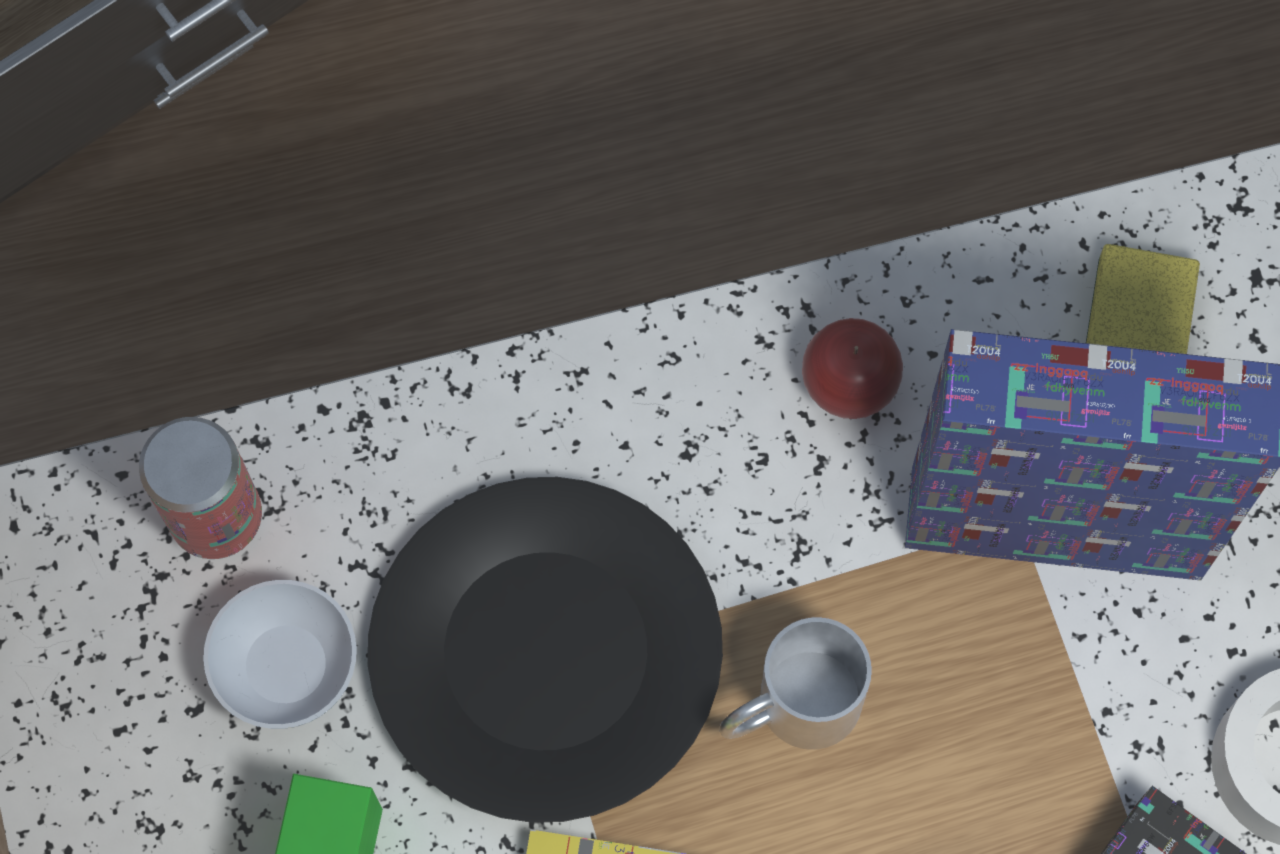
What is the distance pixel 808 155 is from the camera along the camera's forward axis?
2919 mm

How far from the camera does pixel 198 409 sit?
2.835 meters

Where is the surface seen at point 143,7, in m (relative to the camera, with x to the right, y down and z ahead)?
(-0.439, -0.371, 2.474)

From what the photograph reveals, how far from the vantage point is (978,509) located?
1.839m

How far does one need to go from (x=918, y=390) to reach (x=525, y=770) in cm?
38.8

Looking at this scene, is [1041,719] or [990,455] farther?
[1041,719]

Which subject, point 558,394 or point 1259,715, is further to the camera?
point 558,394

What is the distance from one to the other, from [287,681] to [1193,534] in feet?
2.028

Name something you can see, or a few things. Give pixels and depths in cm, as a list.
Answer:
- plate (545, 649): 191.9 cm
- can (200, 487): 183.4 cm

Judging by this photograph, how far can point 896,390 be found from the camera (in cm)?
194.1

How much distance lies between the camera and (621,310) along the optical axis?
6.567 ft

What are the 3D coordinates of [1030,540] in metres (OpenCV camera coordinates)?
(0.264, 0.077, 1.891)

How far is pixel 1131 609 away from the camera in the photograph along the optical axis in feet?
6.329

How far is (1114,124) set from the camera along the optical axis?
292.7cm

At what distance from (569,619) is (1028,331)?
38.9cm

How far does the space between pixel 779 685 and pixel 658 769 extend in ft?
0.337

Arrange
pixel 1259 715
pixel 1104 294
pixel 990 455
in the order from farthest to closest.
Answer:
pixel 1104 294 > pixel 1259 715 > pixel 990 455

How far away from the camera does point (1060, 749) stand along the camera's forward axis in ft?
6.228
